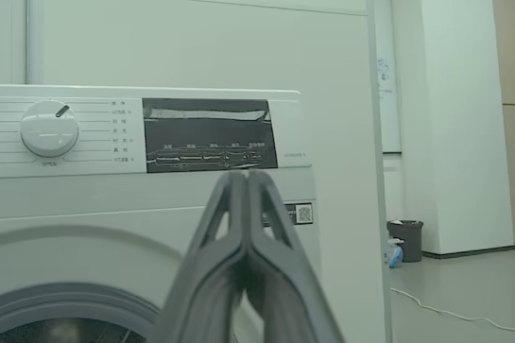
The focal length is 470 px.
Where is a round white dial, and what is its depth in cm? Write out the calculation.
Location: (48, 120)
Edges: (29, 108), (69, 148)
Span in pixels = √((69 - 29)² + (148 - 108)²) = 57 px
True span ≈ 5.3 cm
Distance = focal length × true span / span in pixels = 470 × 5.3 / 57 = 43.7 cm
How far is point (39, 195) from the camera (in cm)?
41.8
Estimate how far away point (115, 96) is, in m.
0.460
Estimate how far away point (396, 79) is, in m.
3.392
